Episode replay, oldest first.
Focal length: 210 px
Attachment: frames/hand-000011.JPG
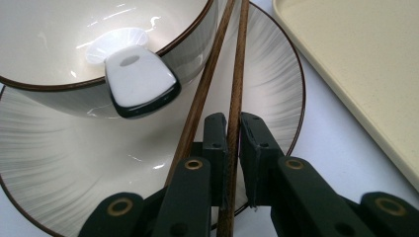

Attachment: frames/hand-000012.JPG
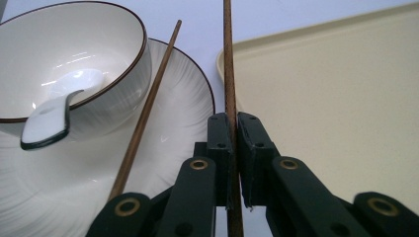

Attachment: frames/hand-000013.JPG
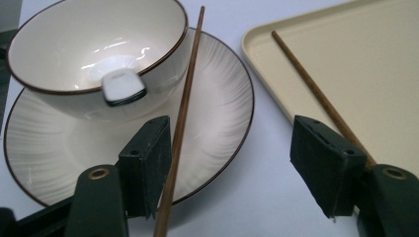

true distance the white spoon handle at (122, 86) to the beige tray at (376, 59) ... 24.8 cm
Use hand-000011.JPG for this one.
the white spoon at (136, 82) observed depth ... 5.6 cm
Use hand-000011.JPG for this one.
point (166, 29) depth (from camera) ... 14.8 cm
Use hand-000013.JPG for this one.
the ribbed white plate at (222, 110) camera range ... 17.9 cm
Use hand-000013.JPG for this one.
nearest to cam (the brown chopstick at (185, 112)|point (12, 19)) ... the brown chopstick at (185, 112)
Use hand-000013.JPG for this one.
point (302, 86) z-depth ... 19.9 cm
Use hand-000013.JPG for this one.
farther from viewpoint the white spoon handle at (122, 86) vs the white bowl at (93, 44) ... the white bowl
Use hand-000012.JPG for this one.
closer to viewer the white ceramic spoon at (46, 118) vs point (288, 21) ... the white ceramic spoon at (46, 118)
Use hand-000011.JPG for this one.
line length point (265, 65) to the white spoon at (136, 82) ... 11.0 cm
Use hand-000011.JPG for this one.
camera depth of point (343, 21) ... 17.3 cm
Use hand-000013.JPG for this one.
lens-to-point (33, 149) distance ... 15.2 cm
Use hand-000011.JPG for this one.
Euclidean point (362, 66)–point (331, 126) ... 5.4 cm
